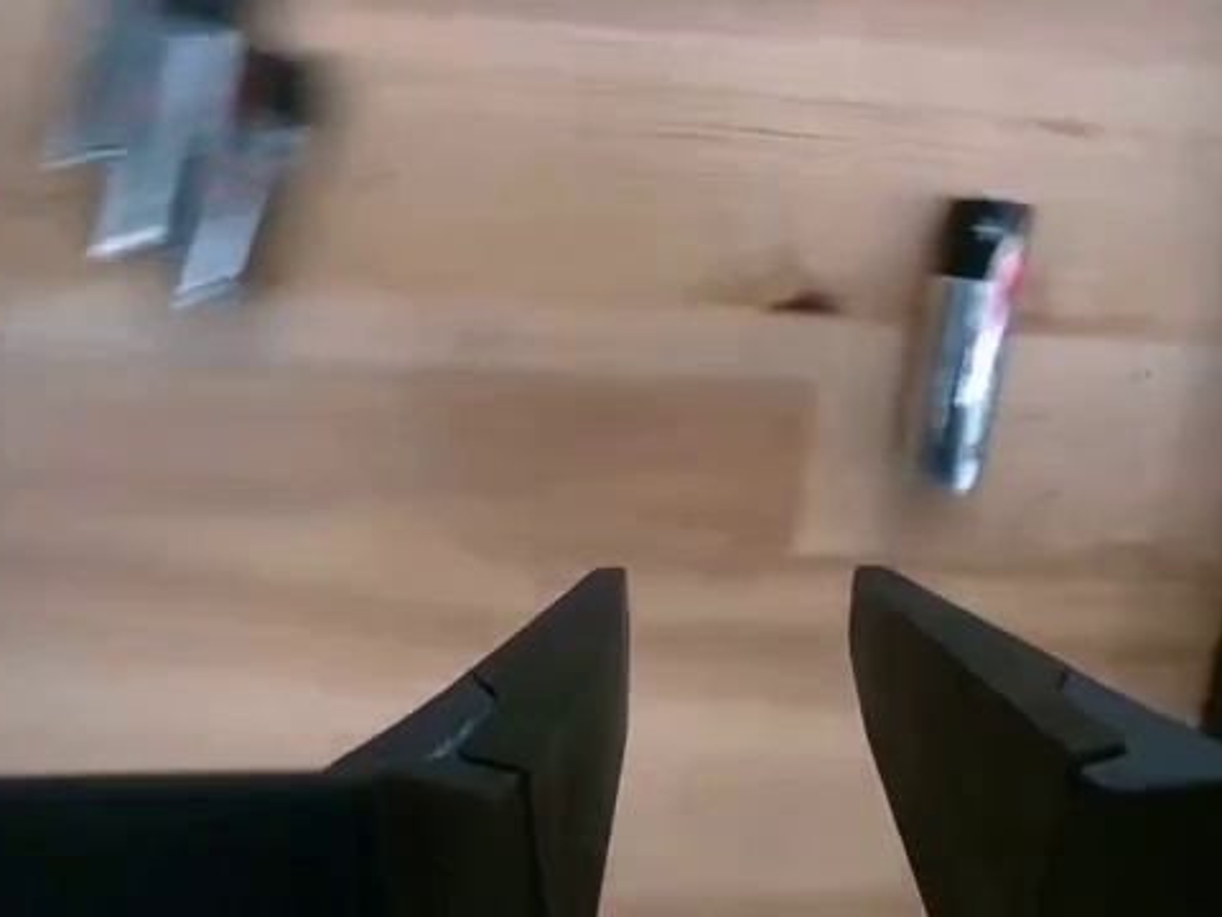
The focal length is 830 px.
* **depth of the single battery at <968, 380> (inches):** 6
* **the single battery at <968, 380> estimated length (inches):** 2
